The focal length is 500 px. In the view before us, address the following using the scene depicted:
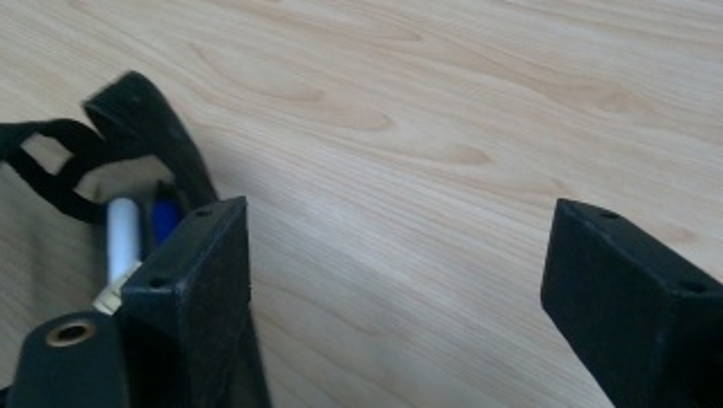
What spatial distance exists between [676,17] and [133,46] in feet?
1.010

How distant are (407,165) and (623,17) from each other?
0.152 metres

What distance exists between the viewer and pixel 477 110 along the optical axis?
0.795 ft

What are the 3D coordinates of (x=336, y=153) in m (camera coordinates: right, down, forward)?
(-0.012, -0.024, 0.236)

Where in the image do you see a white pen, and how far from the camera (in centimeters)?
(119, 238), 20.8 centimeters

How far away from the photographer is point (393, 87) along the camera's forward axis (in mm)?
257

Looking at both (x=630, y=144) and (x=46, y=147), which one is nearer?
(x=46, y=147)

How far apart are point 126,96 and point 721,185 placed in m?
0.238

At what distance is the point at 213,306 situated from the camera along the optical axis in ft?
0.267

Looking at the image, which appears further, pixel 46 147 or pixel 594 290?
pixel 46 147

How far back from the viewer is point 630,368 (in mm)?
79

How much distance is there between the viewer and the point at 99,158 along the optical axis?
0.693 feet

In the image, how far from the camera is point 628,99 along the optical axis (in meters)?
0.237

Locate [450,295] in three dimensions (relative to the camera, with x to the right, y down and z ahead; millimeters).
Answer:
(34, 35, 190)

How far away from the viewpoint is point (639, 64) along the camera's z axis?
24.9 cm

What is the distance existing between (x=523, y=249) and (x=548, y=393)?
5.5cm

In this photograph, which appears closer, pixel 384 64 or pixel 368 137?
pixel 368 137

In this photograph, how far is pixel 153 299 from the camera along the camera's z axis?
6.9cm
